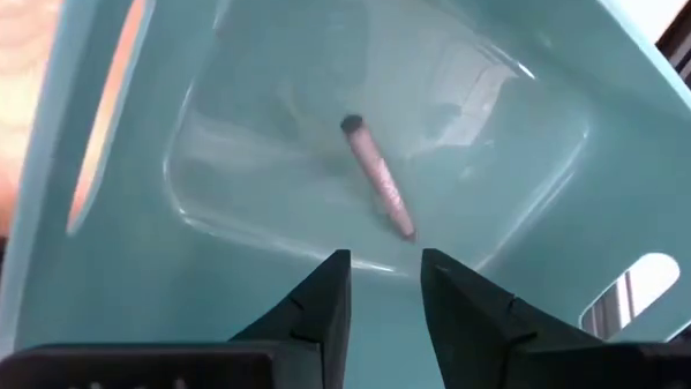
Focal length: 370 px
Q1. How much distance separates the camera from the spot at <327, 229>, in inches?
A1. 6.5 in.

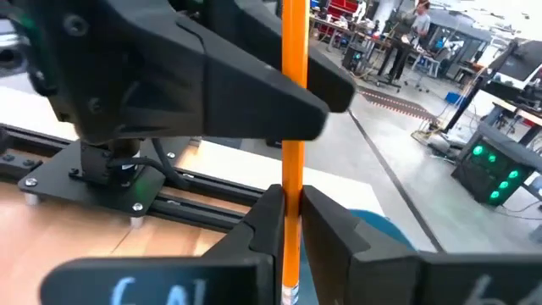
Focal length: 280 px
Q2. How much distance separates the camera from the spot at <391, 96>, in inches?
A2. 201.6 in.

